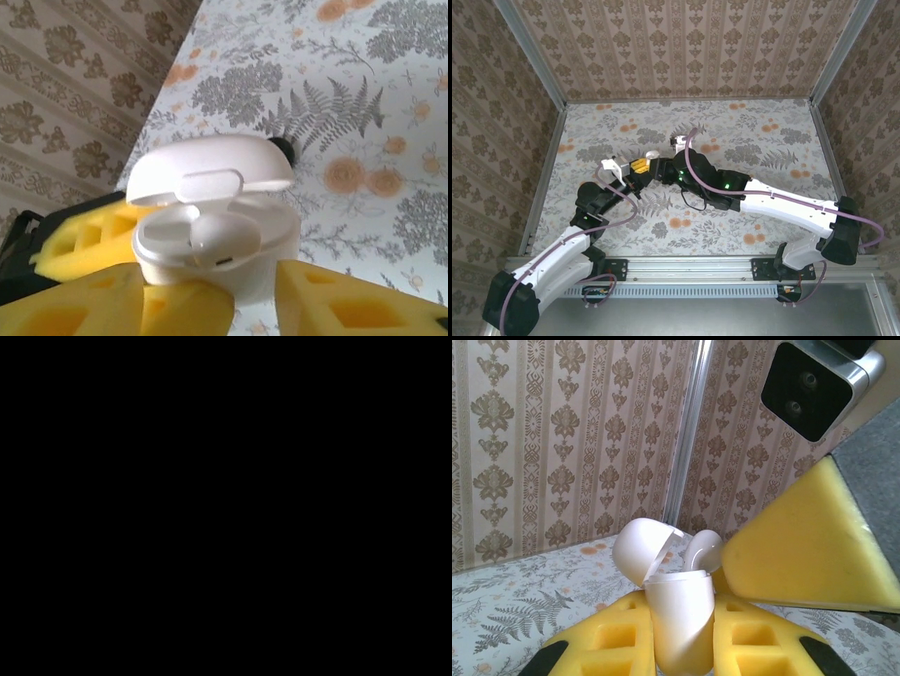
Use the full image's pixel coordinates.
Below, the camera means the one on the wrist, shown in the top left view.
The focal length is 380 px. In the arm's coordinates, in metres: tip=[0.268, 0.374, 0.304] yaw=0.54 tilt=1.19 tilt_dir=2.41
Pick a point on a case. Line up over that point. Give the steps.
Case: at (265, 266)
Going straight down, the gripper lands at: (211, 279)
Offset right in the picture ≈ 0.010 m
Offset up in the picture ≈ 0.003 m
Picture right, in the arm's axes = (cos(yaw), sin(yaw)) = (cos(0.54), sin(0.54)) = (0.858, 0.514)
Picture up, in the arm's axes = (-sin(yaw), cos(yaw)) = (-0.514, 0.858)
Move = offset right · picture right + offset up · picture up = 0.010 · (0.858, 0.514) + 0.003 · (-0.514, 0.858) = (0.007, 0.008) m
Goal = tip + move = (0.268, 0.374) + (0.007, 0.008) = (0.275, 0.382) m
Distance to move = √(0.007² + 0.008²) = 0.011 m
Lined up already (within 0.02 m)? 0.011 < 0.02, so yes
